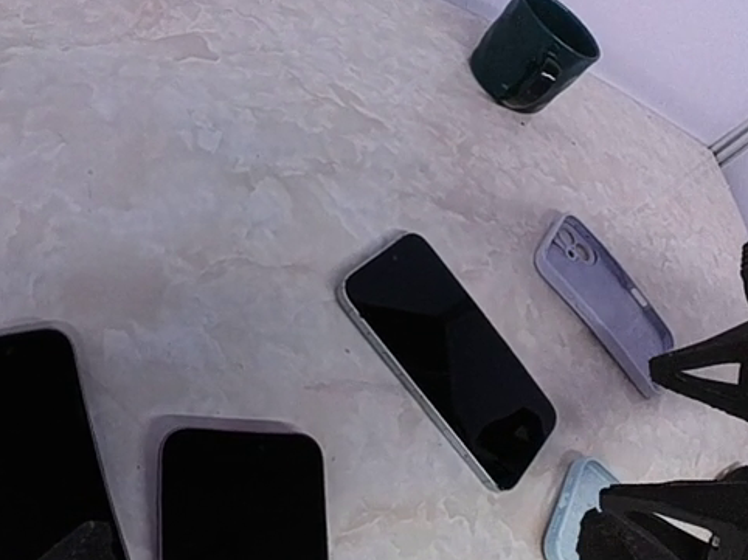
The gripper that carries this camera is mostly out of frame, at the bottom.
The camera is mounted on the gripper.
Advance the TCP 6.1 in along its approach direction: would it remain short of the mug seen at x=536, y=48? yes
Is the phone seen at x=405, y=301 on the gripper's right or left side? right
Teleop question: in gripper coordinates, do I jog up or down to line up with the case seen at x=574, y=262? down
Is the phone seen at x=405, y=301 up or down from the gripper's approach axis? down
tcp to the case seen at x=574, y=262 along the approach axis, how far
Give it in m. about 0.294 m
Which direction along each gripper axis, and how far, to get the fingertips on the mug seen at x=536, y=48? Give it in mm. right: 156 mm / up: 83 mm / forward: 368 mm
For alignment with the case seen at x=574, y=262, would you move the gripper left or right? right
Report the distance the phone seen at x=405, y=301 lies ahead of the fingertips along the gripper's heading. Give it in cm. about 19.8 cm
